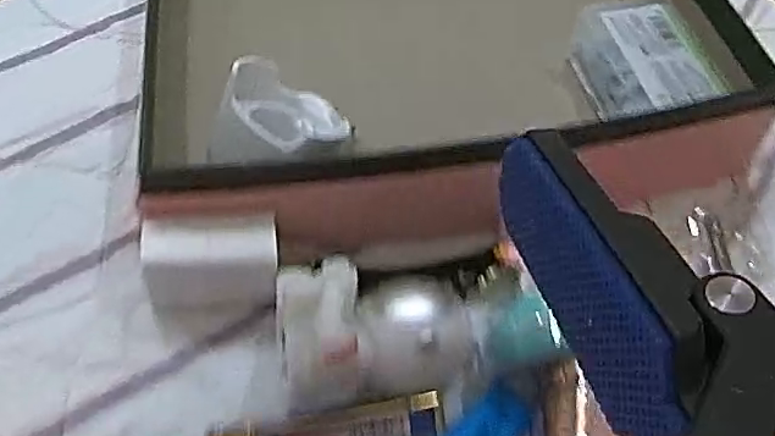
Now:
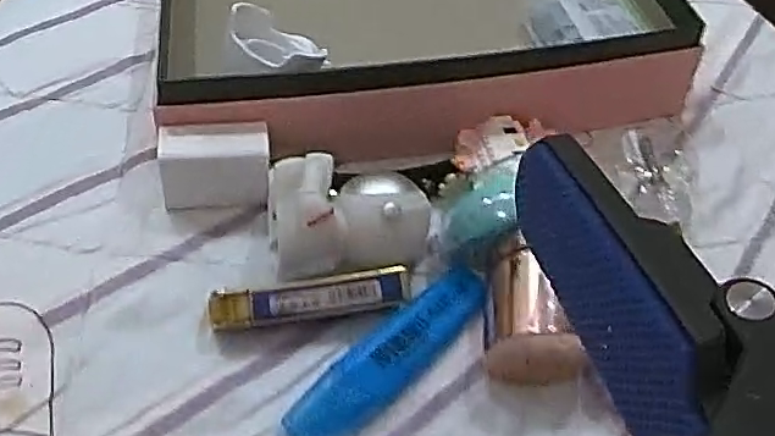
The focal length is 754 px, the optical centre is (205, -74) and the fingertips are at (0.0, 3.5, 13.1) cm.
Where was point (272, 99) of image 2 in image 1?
[281, 186]
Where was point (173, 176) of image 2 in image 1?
[161, 280]
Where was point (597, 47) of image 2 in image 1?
[668, 115]
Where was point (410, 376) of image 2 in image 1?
out of view
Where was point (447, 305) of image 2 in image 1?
out of view
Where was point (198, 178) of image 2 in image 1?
[191, 282]
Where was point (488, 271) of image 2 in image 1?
[537, 398]
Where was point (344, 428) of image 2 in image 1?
out of view
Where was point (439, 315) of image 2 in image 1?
out of view
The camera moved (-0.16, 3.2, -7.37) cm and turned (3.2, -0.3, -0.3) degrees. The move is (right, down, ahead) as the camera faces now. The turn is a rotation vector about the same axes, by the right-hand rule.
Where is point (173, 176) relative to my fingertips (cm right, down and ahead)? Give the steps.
In image 1: (161, 280)
Lens distortion: too large to triangulate
Estimated depth ≈ 31.6 cm
Right of the camera ≈ -1.4 cm
Down from the camera ≈ 10.9 cm
Offset = (right, down, depth) - fingertips = (-1.4, 10.9, 31.6) - (0.0, 3.5, 13.1) = (-1.4, 7.4, 18.5) cm
Between the fingers? no
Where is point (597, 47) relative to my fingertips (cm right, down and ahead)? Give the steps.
In image 1: (668, 115)
Lens distortion: too large to triangulate
Estimated depth ≈ 31.7 cm
Right of the camera ≈ 18.4 cm
Down from the camera ≈ 5.6 cm
Offset = (right, down, depth) - fingertips = (18.4, 5.6, 31.7) - (0.0, 3.5, 13.1) = (18.4, 2.1, 18.6) cm
Between the fingers? no
